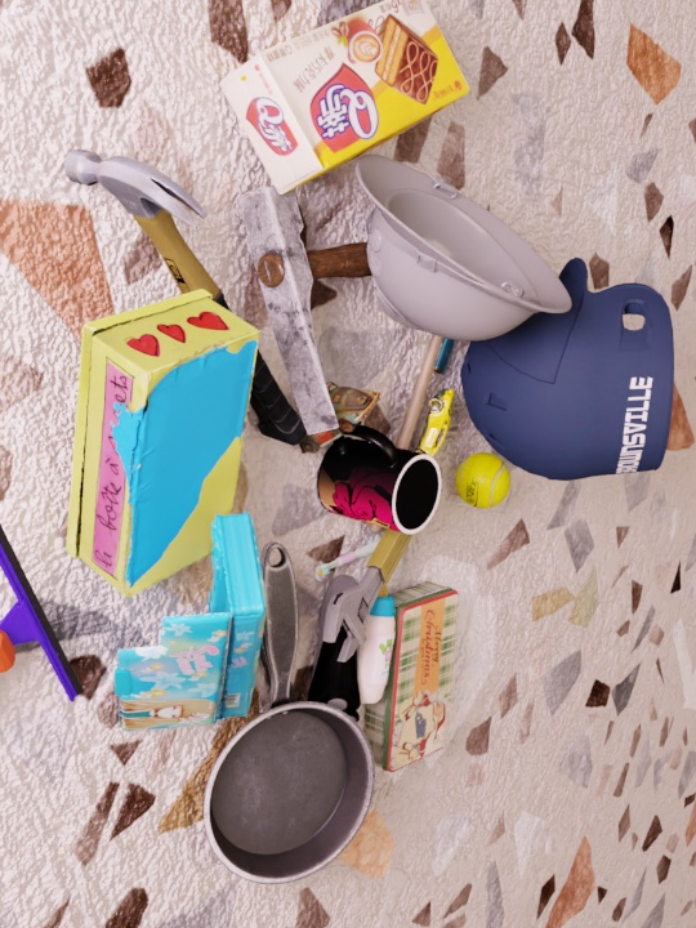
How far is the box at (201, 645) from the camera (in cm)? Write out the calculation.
Edges: (215, 516), (214, 723)
Physical span across the view ≈ 17.4 cm
Apparent span = √((215 − 214)² + (723 − 516)²) = 207 px
Focal length ≈ 1180 px
Distance from the camera = focal length × physical span / apparent span = 1180 × 17.4 / 207 = 99.2 cm
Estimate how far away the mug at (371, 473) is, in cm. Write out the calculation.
Edges: (321, 460), (440, 496)
Physical span across the view ≈ 12.6 cm
Apparent span = √((440 − 321)² + (496 − 460)²) = 124 px
Distance from the camera = focal length × physical span / apparent span = 1180 × 12.6 / 124 = 119.9 cm
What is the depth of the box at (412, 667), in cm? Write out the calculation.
Edges: (425, 583), (395, 771)
Physical span across the view ≈ 22.1 cm
Apparent span = √((425 − 395)² + (771 − 583)²) = 190 px
Distance from the camera = focal length × physical span / apparent span = 1180 × 22.1 / 190 = 137.3 cm
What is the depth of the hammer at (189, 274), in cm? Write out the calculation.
Edges: (81, 149), (303, 444)
Physical span across the view ≈ 30.7 cm
Apparent span = √((303 − 81)² + (444 − 149)²) = 369 px
Distance from the camera = focal length × physical span / apparent span = 1180 × 30.7 / 369 = 98.2 cm
